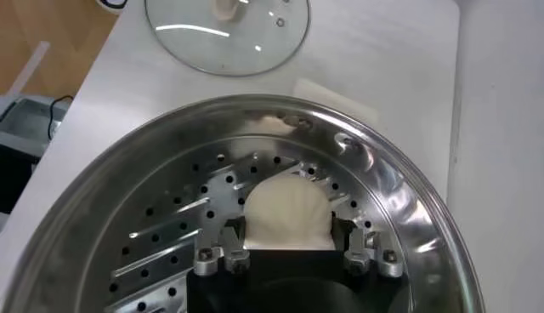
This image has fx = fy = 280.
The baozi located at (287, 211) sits 23cm from the camera.
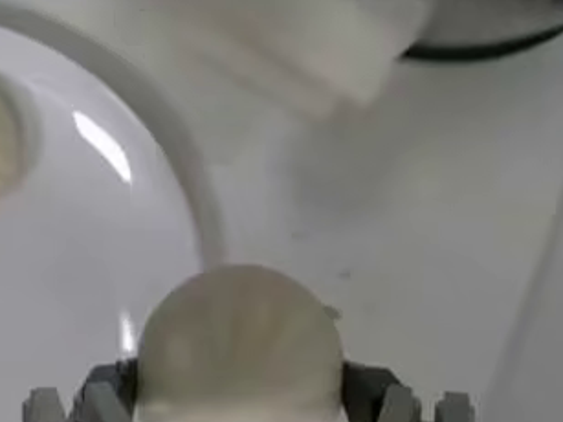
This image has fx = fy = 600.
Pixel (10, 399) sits 37cm from the camera.
